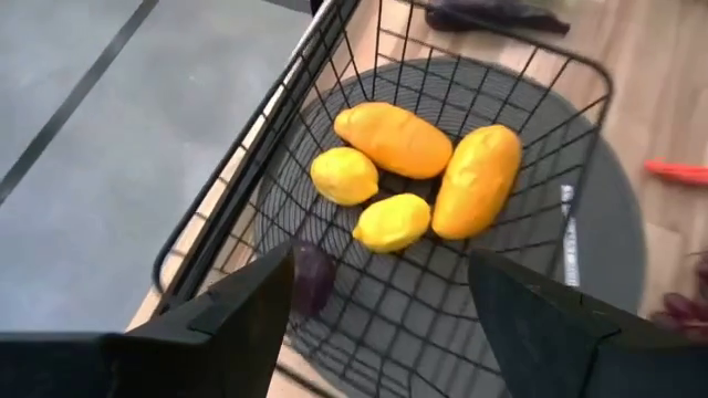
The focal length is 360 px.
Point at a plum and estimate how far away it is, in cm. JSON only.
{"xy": [311, 278], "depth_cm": 28.5}
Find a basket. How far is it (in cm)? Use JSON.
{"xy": [443, 278], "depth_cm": 33.4}
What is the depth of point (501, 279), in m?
0.087
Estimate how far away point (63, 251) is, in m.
1.291
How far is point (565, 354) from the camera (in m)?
0.066
